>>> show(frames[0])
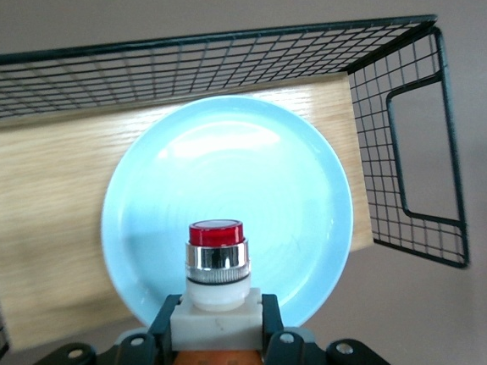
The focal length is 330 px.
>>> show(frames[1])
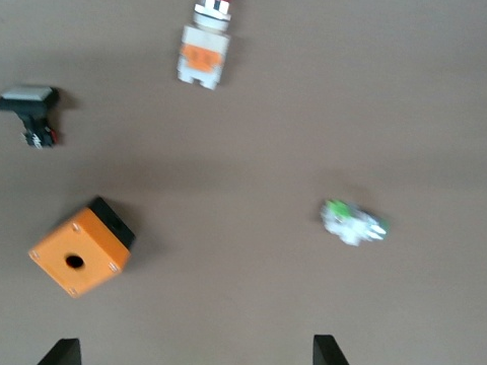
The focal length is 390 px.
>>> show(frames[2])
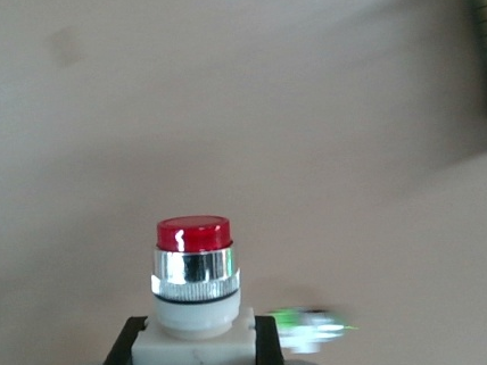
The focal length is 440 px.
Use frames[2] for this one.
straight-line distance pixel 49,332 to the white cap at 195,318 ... 38cm
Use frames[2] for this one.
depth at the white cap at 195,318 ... 14cm
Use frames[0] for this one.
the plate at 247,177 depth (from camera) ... 25cm
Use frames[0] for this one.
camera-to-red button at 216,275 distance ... 13cm
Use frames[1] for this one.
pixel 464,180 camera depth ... 43cm
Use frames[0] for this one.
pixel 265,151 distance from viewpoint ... 25cm
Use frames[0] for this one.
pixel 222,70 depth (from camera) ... 22cm
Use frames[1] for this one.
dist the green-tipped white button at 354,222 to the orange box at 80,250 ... 29cm
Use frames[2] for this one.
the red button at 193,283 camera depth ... 14cm
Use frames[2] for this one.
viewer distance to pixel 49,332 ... 45cm
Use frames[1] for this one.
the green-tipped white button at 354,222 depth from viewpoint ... 41cm
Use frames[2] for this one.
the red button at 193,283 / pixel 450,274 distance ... 40cm
